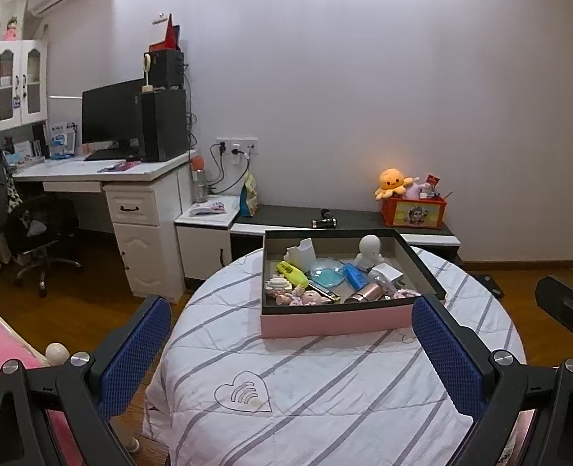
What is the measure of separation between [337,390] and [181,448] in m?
0.20

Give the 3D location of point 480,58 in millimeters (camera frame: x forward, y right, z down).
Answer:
(1171, 1126, -979)

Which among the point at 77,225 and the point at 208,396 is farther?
the point at 77,225

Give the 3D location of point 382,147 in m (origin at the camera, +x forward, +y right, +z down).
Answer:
(1.489, 0.528, -0.462)

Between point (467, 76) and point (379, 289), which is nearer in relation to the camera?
point (379, 289)

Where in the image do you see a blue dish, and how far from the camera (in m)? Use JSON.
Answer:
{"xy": [325, 274], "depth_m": 0.522}

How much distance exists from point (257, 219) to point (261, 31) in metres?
1.03

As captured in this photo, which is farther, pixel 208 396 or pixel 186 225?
pixel 186 225

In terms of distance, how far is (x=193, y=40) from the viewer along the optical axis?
1.34m

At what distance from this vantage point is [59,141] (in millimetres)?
1643

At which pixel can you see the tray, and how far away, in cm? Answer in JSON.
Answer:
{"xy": [334, 321], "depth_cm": 38.6}

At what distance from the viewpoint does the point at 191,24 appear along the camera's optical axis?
4.249ft

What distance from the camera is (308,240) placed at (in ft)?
1.78

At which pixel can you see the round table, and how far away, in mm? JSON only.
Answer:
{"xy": [323, 416], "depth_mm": 276}

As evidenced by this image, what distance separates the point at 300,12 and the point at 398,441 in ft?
5.61

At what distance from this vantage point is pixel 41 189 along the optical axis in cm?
131.7

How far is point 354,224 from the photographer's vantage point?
146.7 centimetres

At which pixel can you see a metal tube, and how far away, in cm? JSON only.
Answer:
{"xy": [364, 293], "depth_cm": 41.0}

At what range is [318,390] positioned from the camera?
31.0 centimetres

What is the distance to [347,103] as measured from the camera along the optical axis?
1412 millimetres

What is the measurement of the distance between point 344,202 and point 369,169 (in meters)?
0.23
